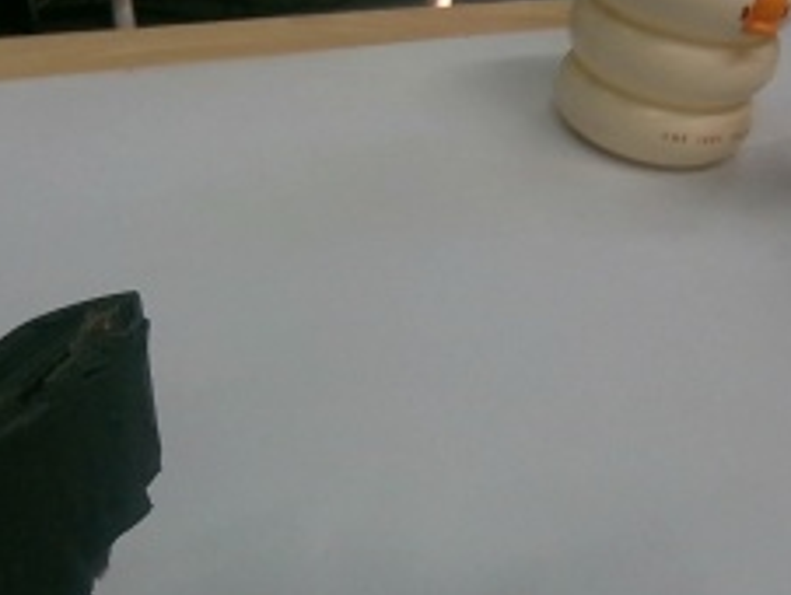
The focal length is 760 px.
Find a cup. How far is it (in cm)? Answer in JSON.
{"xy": [687, 1], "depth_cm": 32.0}
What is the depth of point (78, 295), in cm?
26.0
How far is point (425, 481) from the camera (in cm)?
22.2
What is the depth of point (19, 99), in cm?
35.1
